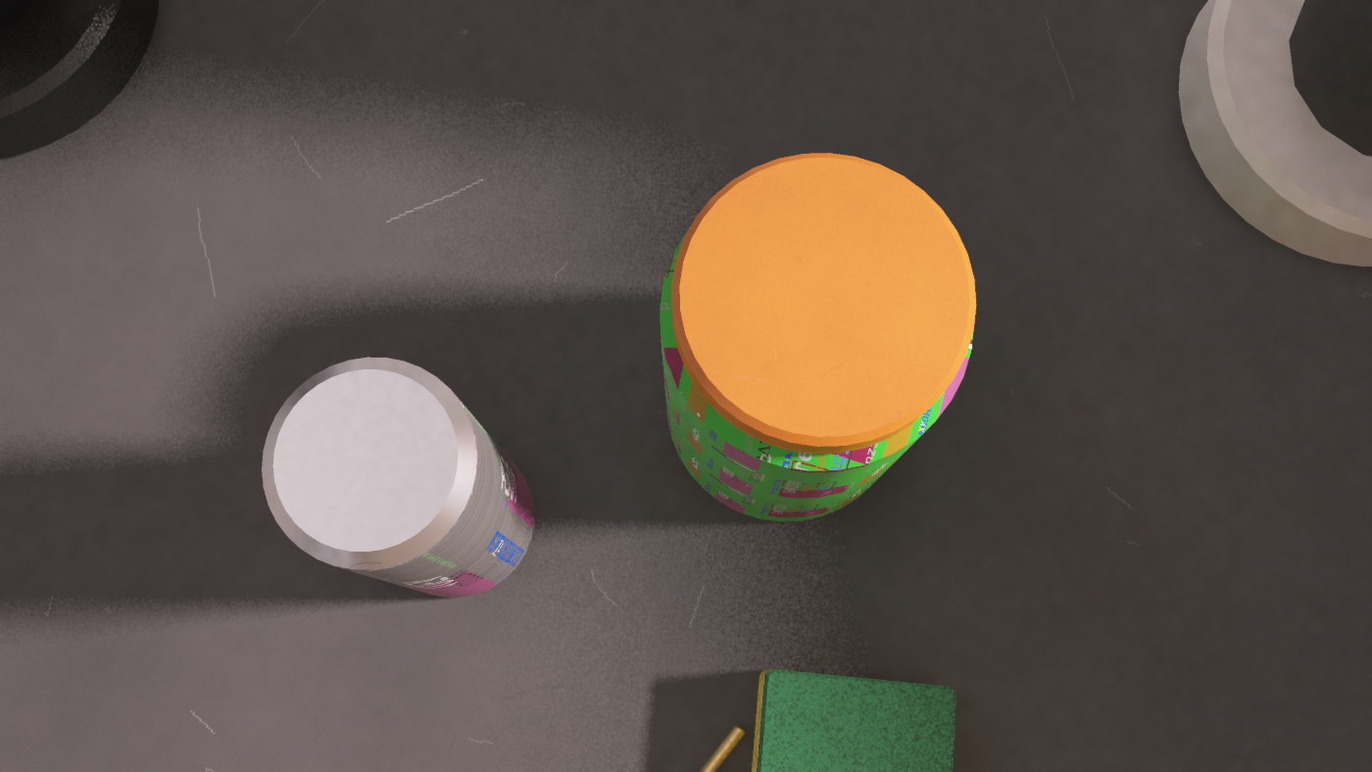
Query: What depth does the camera see the spot at pixel x=712, y=761 at? A rough figure will do.
Result: 43 centimetres
Query: how far away is the spot at pixel x=1227, y=237 from the camera in this shot
A rough figure will do.
Result: 48 centimetres
Query: What's the front-to-back distance from the jar at x=811, y=332 to the spot at pixel x=691, y=206, relative to the camera? A rough figure will do.
Result: 16 centimetres
Query: How far is the can at x=396, y=480 from where the picture was taken? A rough figure will do.
Result: 32 centimetres
Query: Find the depth of the spot at pixel x=1196, y=66. A rough figure will do.
Result: 47 centimetres
Query: The jar at x=811, y=332 and the spot at pixel x=1196, y=66: distance? A rough figure will do.
Result: 23 centimetres
Query: Range to the spot at pixel x=805, y=675? A rough figure will do.
Result: 41 centimetres
Query: How distant is the spot at pixel x=611, y=321 from the spot at pixel x=805, y=675? A rough figure will do.
Result: 14 centimetres
